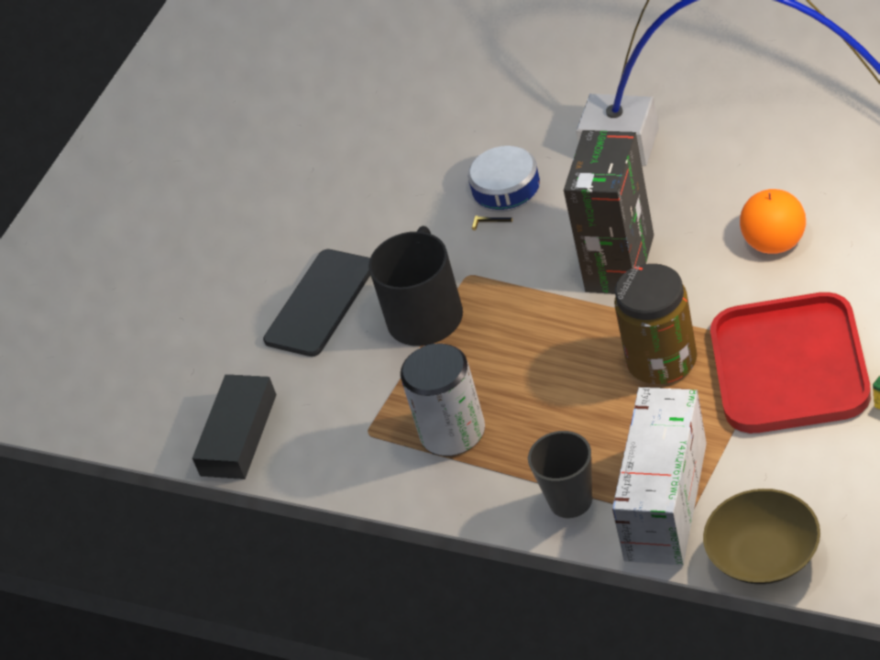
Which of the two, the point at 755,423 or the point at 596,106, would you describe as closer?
the point at 755,423

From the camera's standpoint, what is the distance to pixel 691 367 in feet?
7.755

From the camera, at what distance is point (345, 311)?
253.5cm

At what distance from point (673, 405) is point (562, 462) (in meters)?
0.137

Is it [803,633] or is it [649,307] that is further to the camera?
[803,633]

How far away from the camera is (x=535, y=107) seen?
2.723 metres

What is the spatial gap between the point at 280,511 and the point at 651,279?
0.483 meters

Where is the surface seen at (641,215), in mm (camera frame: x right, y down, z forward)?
(230, -131, 2459)

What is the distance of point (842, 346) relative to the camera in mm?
2348

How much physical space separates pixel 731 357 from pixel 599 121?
385 mm

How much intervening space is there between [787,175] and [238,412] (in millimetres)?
709

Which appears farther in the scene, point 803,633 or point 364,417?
point 803,633

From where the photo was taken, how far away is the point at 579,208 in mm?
2383

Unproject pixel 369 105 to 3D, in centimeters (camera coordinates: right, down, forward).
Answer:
(-9.1, -29.1, 279.0)

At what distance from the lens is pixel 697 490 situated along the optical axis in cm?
225.4

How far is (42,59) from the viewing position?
4535mm

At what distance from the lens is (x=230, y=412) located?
2424mm
